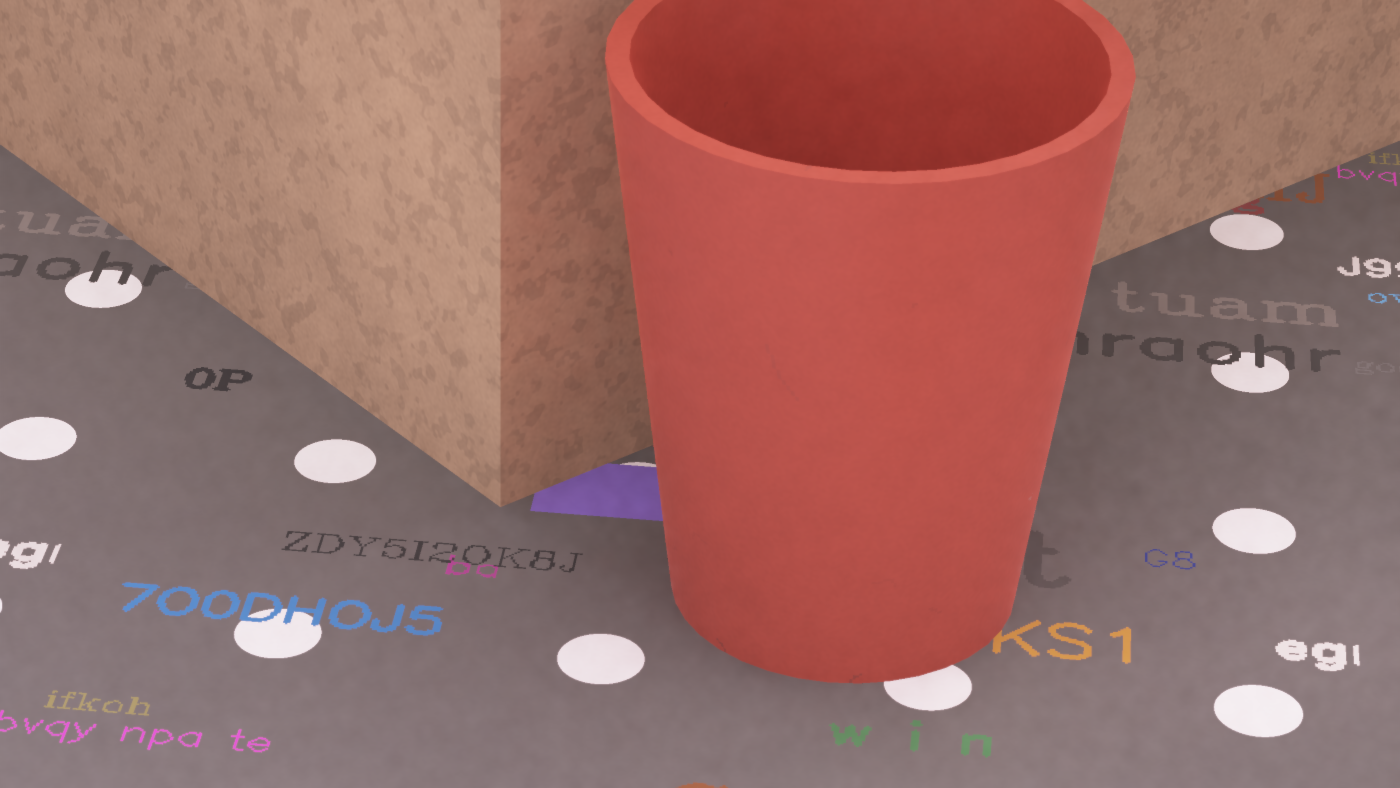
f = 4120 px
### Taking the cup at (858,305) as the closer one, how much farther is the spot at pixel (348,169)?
approximately 75 millimetres

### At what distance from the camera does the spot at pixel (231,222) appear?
approximately 601 millimetres

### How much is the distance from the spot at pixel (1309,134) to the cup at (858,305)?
approximately 175 millimetres

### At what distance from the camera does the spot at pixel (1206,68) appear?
approximately 625 millimetres

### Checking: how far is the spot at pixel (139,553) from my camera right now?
approximately 554 millimetres

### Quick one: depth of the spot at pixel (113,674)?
approximately 530 millimetres

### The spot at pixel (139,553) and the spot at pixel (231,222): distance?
approximately 66 millimetres

